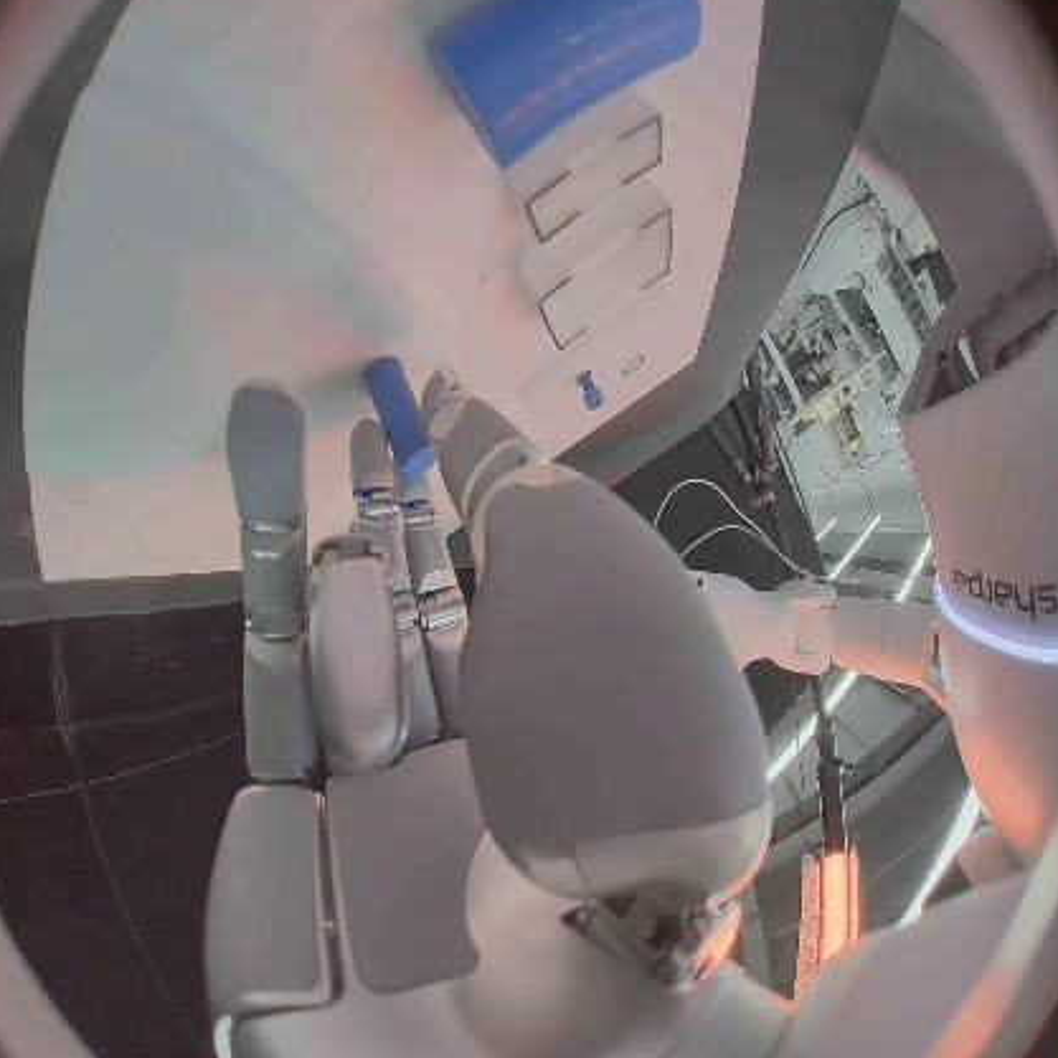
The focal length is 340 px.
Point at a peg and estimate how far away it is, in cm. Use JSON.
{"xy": [399, 419], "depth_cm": 12.4}
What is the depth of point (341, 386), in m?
0.137
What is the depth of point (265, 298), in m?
0.085
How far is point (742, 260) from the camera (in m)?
0.185
